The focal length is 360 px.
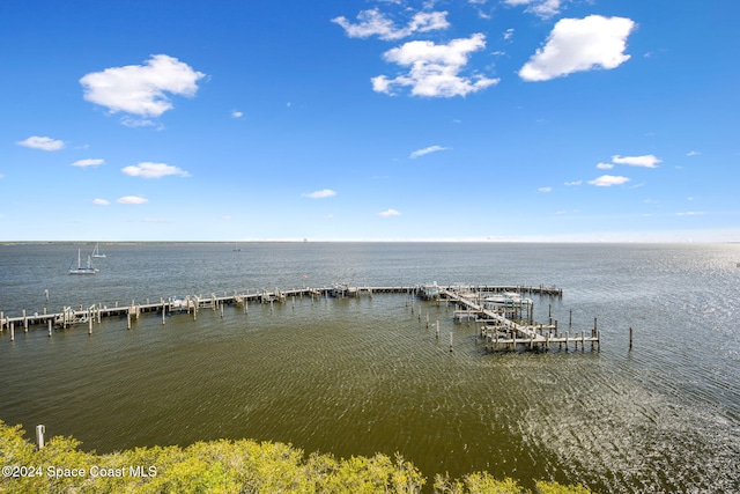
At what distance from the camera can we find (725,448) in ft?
68.6

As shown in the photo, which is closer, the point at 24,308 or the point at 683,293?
the point at 24,308

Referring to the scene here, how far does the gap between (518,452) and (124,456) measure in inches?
764

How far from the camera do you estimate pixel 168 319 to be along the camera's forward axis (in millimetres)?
50625

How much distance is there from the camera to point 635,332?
144 feet

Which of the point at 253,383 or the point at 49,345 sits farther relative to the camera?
the point at 49,345

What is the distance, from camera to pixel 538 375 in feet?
102

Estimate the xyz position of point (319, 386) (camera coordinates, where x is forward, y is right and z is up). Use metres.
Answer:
(28.47, -3.97, -11.04)

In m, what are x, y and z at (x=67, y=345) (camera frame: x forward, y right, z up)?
(38.59, -32.35, -10.52)

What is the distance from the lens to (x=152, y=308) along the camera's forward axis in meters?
56.1

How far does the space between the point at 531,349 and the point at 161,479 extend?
35174 mm

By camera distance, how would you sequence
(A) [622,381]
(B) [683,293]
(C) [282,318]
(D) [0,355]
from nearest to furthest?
(A) [622,381] < (D) [0,355] < (C) [282,318] < (B) [683,293]

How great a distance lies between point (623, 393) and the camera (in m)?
27.6

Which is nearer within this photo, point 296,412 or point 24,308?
point 296,412

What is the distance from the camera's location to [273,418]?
23.7 meters

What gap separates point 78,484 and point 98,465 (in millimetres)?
1504

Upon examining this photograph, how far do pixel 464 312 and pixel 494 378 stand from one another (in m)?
21.8

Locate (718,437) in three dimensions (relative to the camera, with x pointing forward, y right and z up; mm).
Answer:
(21922, 21186, -11595)

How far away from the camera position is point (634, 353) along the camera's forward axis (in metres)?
36.7

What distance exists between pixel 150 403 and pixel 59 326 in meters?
31.0

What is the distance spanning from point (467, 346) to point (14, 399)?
3876 cm

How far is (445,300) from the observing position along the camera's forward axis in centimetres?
6362

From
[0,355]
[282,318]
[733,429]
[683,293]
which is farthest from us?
[683,293]
